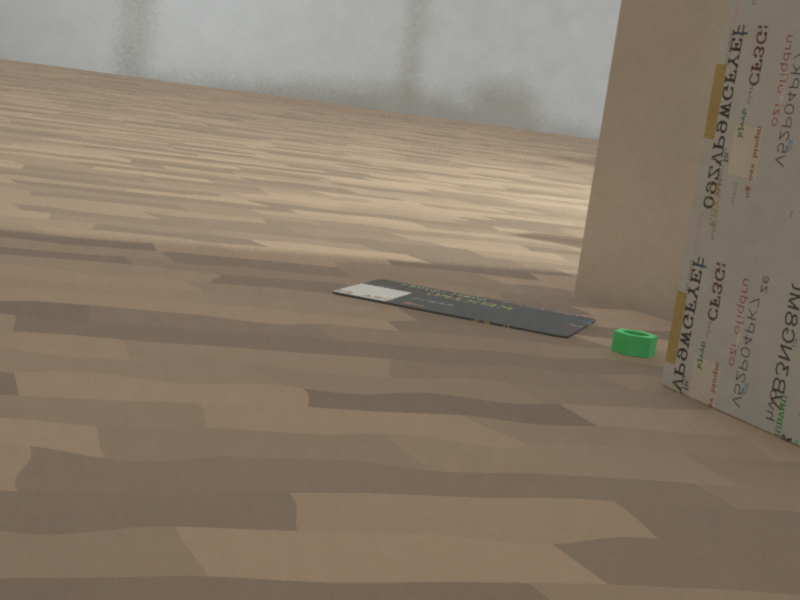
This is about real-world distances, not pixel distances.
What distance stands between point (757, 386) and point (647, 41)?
230 mm

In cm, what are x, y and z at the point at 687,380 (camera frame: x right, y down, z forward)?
(8.2, 2.3, 41.1)

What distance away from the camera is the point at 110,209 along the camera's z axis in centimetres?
66.8

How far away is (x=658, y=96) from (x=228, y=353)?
0.257m

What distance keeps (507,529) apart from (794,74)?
0.572 feet

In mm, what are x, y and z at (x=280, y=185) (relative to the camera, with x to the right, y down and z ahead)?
(-77, -74, 935)

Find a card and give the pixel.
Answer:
(468, 307)

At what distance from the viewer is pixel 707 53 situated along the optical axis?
1.809ft

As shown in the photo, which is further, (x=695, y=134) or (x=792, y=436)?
(x=695, y=134)

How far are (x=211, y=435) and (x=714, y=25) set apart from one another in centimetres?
32.6

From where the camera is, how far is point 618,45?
0.586 meters

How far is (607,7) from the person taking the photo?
3766mm

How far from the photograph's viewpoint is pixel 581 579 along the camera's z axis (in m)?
0.240

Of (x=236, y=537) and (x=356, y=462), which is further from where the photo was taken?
(x=356, y=462)

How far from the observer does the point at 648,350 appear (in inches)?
18.41

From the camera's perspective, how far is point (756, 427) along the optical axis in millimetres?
382

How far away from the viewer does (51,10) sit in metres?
3.309

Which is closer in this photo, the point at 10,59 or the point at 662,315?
the point at 662,315
